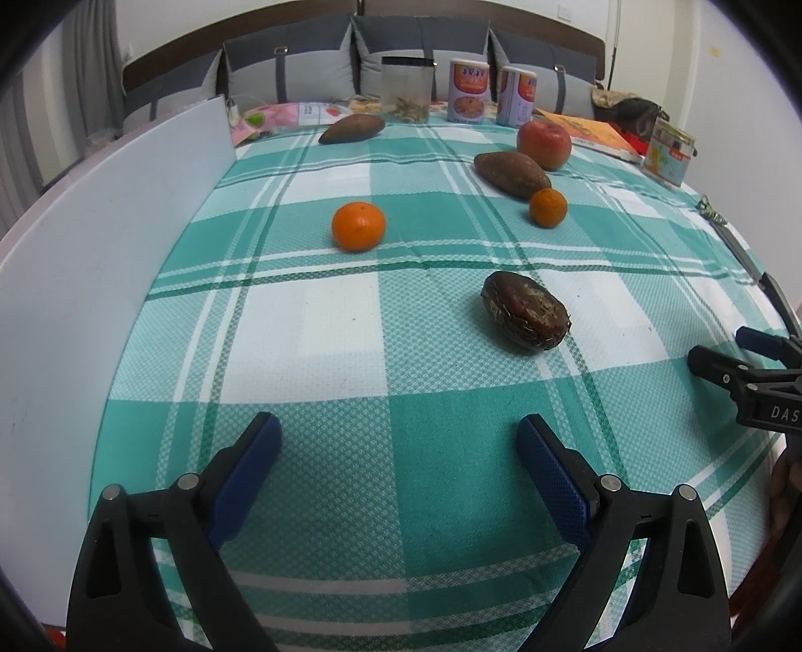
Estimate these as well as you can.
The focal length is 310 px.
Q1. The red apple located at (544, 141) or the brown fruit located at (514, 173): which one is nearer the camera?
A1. the brown fruit

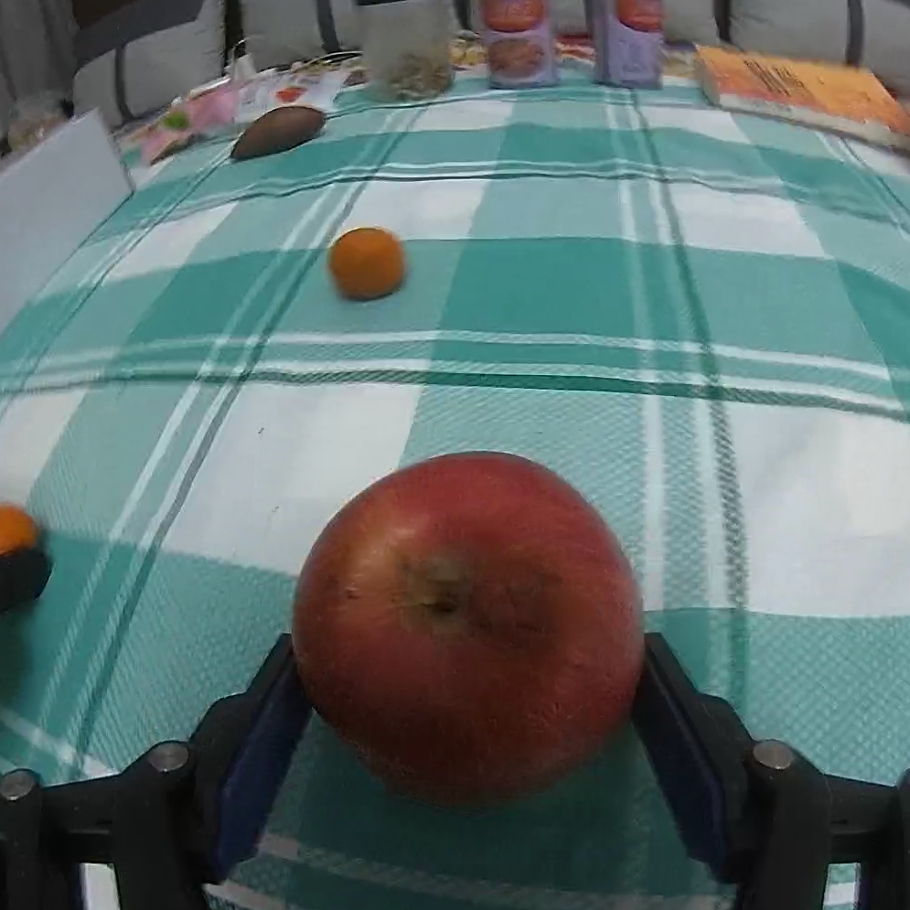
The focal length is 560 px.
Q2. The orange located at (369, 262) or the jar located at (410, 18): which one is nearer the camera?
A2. the orange

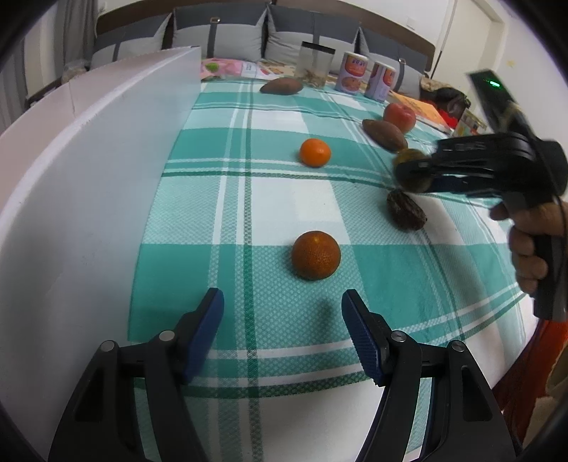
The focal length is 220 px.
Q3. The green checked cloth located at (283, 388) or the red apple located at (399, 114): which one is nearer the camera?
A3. the green checked cloth

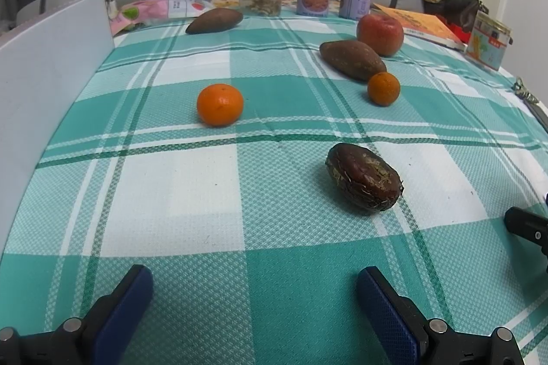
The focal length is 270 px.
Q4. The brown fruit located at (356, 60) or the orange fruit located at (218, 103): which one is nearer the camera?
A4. the orange fruit

